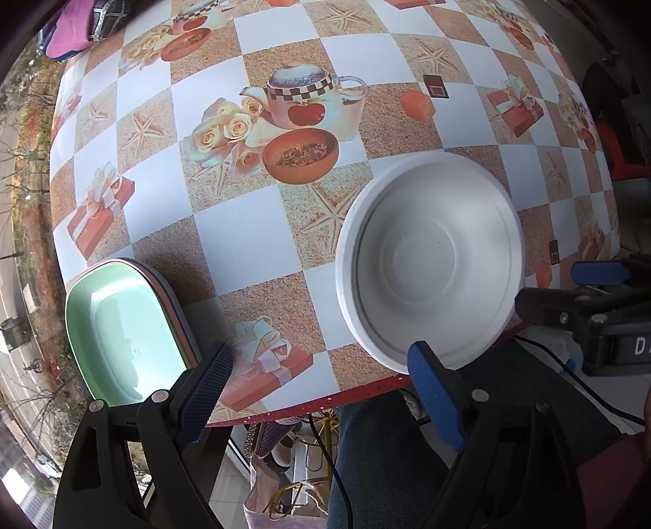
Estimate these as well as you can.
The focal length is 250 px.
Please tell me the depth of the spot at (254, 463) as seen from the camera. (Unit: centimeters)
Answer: 44.3 cm
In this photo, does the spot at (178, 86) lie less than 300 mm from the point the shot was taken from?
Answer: Yep
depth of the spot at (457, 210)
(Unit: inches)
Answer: 5.9 in
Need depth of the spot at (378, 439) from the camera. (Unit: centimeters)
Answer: 27.4 cm
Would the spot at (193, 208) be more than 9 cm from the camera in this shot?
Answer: Yep
